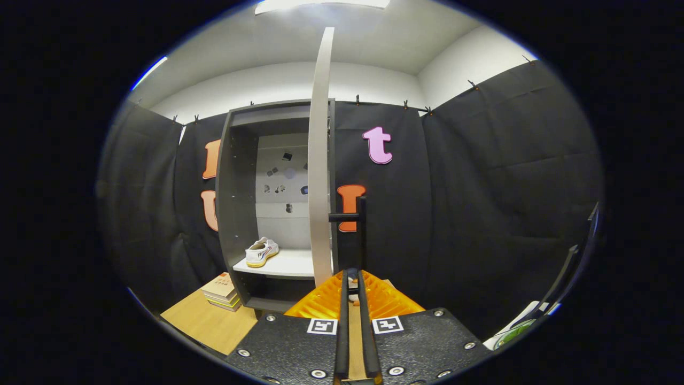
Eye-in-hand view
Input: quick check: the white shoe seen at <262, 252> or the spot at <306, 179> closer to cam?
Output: The white shoe seen at <262, 252>, by the look of it.
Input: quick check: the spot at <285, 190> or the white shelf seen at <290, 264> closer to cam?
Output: The white shelf seen at <290, 264>, by the look of it.
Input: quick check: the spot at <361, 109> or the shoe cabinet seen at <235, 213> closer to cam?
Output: The shoe cabinet seen at <235, 213>, by the look of it.
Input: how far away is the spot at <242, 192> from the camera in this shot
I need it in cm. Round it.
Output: Its depth is about 59 centimeters.
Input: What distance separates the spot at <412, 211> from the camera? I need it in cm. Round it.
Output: Depth: 99 centimeters.
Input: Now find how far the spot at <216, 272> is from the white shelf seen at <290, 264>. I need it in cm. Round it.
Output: They're about 68 centimeters apart.
